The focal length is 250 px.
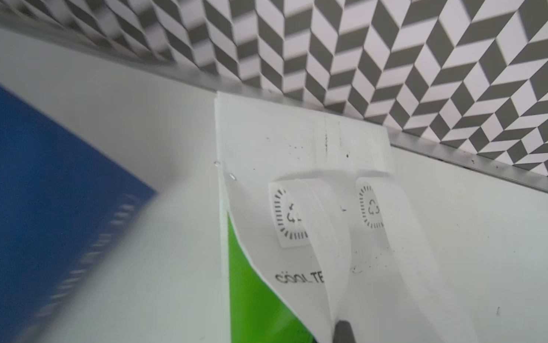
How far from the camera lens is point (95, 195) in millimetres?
173

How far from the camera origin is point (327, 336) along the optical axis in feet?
0.249

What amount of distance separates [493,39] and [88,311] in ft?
1.229

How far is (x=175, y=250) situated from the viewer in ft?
0.679

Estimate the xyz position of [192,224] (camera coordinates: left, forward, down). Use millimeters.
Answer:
(65, 217, 42)

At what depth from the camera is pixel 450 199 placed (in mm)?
252

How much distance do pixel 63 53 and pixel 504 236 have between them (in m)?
0.511

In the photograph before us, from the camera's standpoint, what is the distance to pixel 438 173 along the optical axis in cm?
27.0

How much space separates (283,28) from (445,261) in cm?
27.0

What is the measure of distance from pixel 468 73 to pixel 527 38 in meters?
0.048

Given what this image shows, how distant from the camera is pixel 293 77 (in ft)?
1.013

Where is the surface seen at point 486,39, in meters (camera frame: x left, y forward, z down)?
(-0.187, 0.199, -0.109)

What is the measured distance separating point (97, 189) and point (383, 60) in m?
0.265

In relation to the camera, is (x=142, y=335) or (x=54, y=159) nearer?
(x=54, y=159)

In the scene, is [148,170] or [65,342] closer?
[65,342]

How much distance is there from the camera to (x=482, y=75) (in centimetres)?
22.5

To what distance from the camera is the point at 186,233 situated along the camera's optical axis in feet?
0.701

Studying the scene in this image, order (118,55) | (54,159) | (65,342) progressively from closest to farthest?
1. (54,159)
2. (65,342)
3. (118,55)

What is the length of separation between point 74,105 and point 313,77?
0.791 ft

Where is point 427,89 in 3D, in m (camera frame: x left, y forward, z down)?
(-0.171, 0.259, -0.084)

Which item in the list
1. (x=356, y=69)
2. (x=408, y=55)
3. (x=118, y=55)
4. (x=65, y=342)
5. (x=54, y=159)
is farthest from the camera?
(x=118, y=55)

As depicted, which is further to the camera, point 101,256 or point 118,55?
point 118,55

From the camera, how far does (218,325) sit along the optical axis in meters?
0.184
